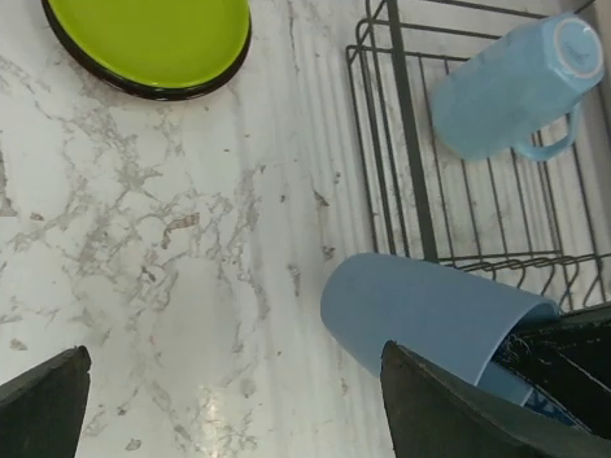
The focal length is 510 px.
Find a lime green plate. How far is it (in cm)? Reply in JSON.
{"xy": [161, 40], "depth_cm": 37.9}
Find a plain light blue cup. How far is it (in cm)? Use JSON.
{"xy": [453, 314], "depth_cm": 23.1}
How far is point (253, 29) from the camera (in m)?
0.435
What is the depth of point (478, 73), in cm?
40.5
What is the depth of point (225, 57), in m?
0.385
